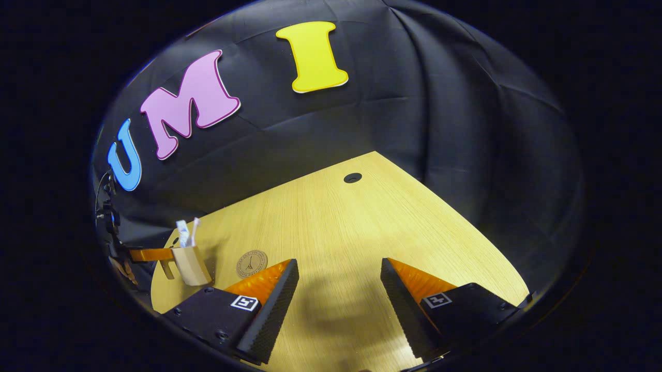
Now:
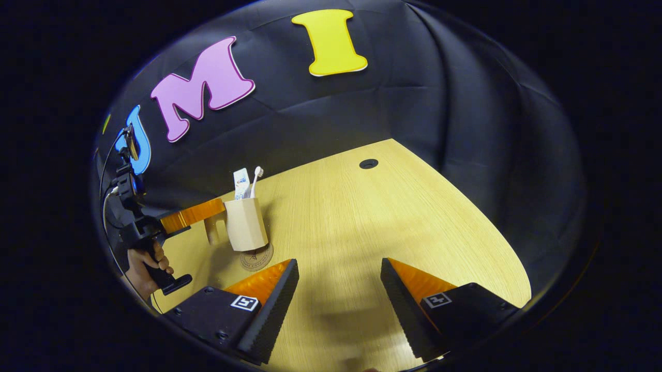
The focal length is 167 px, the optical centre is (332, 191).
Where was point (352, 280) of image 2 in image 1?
[343, 289]
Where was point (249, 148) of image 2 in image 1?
[236, 165]
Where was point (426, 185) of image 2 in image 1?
[408, 195]
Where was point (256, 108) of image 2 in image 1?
[242, 126]
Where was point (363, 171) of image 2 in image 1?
[347, 185]
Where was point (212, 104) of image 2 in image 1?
[199, 122]
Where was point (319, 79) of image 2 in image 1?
[302, 95]
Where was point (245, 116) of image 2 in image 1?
[232, 134]
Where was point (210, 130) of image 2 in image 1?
[198, 148]
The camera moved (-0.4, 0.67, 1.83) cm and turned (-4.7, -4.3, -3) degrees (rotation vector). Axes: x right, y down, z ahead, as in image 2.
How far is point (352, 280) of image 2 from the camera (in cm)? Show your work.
Match in image 1: (343, 289)
Lens distortion: too large to triangulate
Depth by eye ≈ 20.1 cm
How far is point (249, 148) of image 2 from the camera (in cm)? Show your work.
Match in image 1: (236, 165)
Lens distortion: too large to triangulate
Depth by eye ≈ 48.6 cm
